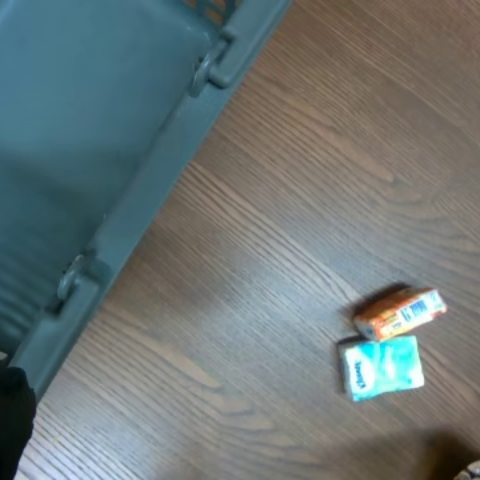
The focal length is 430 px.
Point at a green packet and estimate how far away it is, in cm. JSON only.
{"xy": [382, 362], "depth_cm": 42.6}
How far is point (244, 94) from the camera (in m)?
0.454
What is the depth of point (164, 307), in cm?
43.8
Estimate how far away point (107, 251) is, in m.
0.170
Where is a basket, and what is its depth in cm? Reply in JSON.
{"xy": [20, 112], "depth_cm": 40.7}
